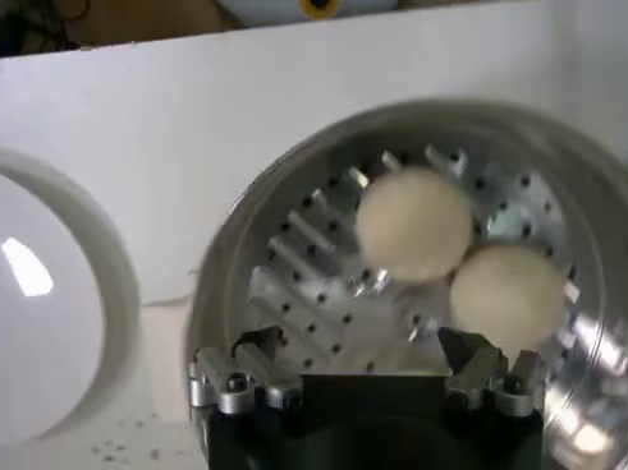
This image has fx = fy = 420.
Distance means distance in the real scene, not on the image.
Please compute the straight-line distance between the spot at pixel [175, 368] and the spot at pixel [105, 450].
14.0cm

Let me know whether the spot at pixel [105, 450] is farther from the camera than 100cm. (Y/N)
N

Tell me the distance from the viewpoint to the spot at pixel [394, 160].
29.1cm

